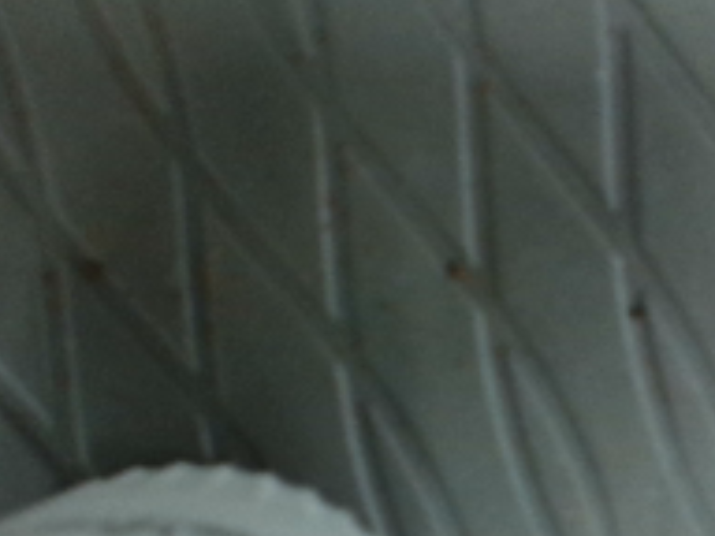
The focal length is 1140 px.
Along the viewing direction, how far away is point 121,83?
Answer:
Approx. 7.4 centimetres.
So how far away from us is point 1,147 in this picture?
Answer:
Approx. 7.5 centimetres.
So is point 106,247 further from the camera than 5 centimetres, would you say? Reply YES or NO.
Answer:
YES.
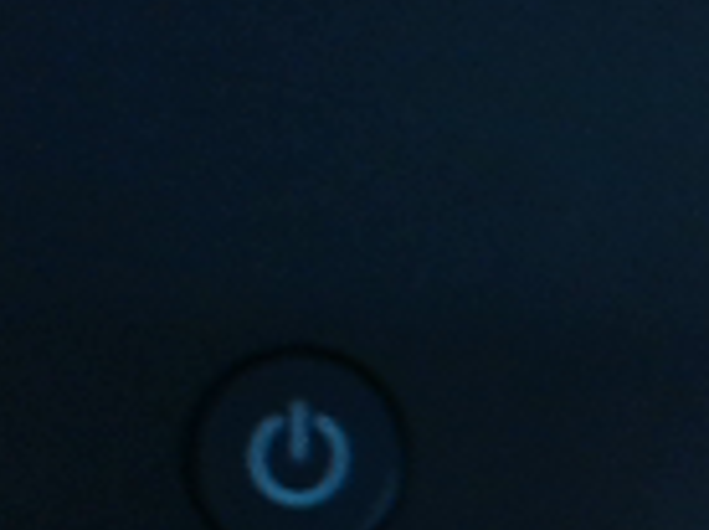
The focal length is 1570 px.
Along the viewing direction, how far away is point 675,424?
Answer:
Approx. 9.1 centimetres.
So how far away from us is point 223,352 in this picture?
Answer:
Approx. 8.8 centimetres.
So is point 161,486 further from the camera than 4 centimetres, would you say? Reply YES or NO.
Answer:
YES.
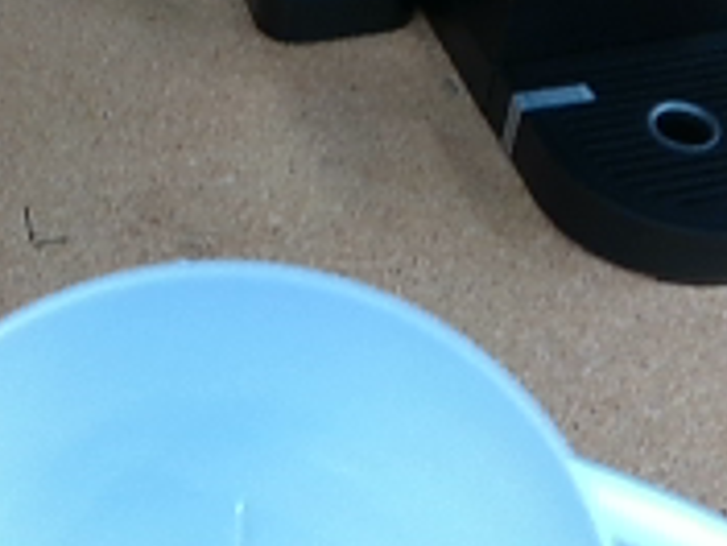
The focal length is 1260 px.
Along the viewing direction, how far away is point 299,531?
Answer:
Approx. 17.3 centimetres.
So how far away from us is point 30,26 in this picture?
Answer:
Approx. 55.7 centimetres.
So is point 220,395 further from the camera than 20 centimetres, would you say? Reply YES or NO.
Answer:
NO.
